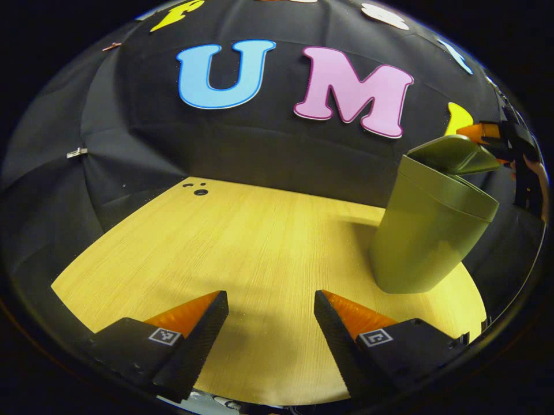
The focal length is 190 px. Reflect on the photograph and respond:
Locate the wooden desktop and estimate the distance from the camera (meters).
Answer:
(244, 248), 0.419 meters

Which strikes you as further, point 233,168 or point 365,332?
point 233,168

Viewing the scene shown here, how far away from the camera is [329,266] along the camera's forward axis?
393 mm

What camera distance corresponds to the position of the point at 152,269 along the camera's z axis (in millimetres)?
303

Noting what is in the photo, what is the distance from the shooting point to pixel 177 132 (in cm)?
57.5

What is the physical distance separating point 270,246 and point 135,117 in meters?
0.782

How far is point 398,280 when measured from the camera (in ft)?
0.937

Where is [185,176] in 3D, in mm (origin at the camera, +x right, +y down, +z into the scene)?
(-398, -160, 729)

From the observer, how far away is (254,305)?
28.0 cm

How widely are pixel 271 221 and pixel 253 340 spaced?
374mm

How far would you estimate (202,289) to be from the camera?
293 mm

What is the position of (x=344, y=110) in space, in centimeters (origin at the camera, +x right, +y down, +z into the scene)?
(20.4, -32.8, 45.3)

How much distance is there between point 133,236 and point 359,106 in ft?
2.492

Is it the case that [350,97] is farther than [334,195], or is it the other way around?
[334,195]

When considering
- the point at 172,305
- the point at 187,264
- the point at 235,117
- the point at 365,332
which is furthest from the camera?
the point at 235,117

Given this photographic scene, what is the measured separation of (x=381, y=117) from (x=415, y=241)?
42.9 centimetres

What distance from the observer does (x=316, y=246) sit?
0.456 meters

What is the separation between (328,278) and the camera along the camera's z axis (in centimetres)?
35.9
